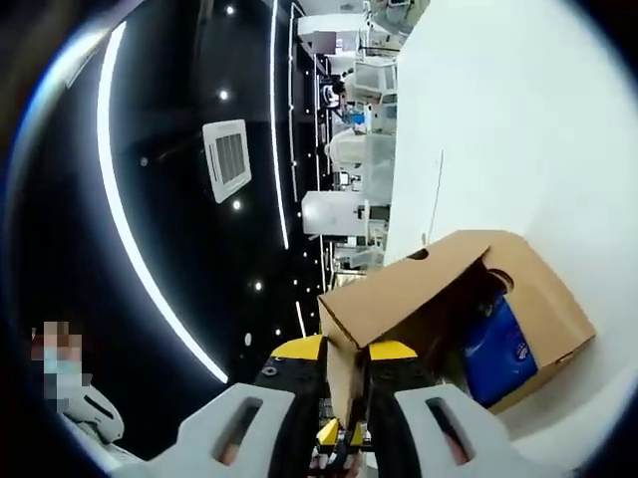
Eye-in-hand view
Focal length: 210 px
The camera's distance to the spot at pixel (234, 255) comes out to 2.90 m.
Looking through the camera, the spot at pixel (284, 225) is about 4.47 m away.
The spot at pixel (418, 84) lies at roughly 0.49 m from the camera.
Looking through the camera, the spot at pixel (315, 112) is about 5.66 m away.
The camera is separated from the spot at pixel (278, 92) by 3.73 m.
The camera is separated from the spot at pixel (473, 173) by 0.29 m.
